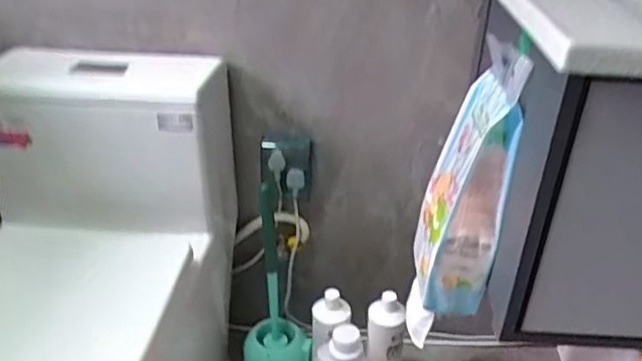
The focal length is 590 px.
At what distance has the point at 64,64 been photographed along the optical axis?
1.044m

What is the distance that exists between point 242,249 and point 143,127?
0.394 metres

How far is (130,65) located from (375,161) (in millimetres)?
500

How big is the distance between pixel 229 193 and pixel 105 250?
0.257 metres

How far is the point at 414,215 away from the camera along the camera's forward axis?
1.206 m

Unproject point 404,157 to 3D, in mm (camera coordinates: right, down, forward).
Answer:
(174, -48, 1227)

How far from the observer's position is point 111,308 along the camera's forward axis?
111.4 centimetres

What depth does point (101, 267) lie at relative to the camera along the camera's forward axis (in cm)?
108.2

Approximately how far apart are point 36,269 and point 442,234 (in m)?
0.698

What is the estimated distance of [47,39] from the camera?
1.340 meters

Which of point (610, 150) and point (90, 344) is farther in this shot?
point (90, 344)

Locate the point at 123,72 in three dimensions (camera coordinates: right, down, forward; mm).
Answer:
(-352, -192, 1086)

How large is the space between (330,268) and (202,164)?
386 millimetres

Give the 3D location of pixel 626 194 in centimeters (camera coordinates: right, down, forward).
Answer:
(36.3, 1.6, 68.3)

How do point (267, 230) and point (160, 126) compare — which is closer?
point (160, 126)

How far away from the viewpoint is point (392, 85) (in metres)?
1.076

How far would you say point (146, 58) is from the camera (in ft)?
3.684

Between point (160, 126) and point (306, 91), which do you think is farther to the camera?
point (306, 91)

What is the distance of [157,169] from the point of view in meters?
1.078

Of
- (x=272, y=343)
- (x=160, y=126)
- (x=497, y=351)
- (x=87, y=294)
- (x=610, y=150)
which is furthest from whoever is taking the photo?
(x=497, y=351)

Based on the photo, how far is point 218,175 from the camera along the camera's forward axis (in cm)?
114.6

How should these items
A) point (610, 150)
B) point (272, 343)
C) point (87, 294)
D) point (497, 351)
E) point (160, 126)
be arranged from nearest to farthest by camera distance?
point (610, 150) < point (160, 126) < point (87, 294) < point (272, 343) < point (497, 351)

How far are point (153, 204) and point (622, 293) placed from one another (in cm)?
82.3
